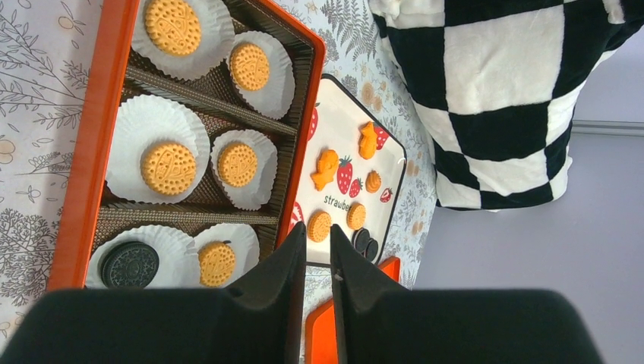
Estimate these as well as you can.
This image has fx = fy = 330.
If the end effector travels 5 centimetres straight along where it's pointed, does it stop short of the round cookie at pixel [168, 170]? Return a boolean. True
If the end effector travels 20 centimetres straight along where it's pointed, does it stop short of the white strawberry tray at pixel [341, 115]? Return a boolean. True
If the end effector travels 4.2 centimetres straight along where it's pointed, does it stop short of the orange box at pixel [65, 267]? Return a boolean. False
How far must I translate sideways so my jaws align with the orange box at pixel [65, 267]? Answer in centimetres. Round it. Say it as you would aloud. Eighteen centimetres to the left
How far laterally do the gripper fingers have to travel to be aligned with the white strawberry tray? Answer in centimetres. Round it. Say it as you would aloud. Three centimetres to the right
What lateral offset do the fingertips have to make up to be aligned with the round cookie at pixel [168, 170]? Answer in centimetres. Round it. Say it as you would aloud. Fourteen centimetres to the left
